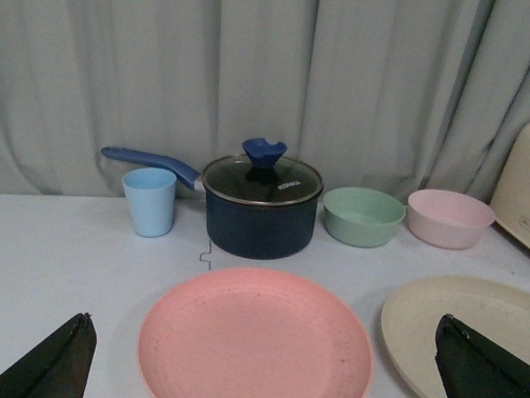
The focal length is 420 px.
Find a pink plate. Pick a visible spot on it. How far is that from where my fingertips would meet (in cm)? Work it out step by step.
Where the fingertips would meet: at (255, 318), depth ≈ 10.2 cm
Pink plate: at (255, 353), depth ≈ 43.2 cm
Ahead = object depth - fingertip depth = 43.2 - 10.2 = 33.0 cm
Right of the fingertips ≈ 2.8 cm
Down from the fingertips ≈ 10.6 cm
Distance = √(ahead² + right² + down²) = √(33.0² + 2.8² + 10.6²) = 34.8 cm
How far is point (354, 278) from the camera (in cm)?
55.0
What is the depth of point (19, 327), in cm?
46.4
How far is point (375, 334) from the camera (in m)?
0.47
